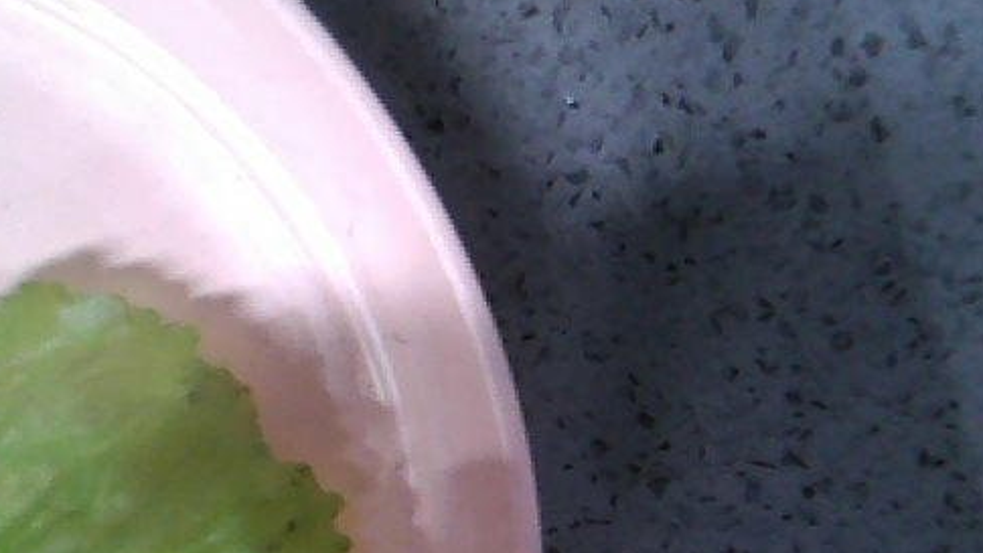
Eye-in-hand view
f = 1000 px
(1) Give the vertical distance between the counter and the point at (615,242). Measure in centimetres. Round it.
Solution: approximately 0 cm
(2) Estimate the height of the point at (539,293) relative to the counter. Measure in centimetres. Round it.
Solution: approximately 0 cm
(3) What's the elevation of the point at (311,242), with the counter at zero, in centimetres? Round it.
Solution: approximately 2 cm
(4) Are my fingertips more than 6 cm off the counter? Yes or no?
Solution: no
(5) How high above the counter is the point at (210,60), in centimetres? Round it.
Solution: approximately 2 cm
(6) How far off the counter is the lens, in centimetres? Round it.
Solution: approximately 14 cm
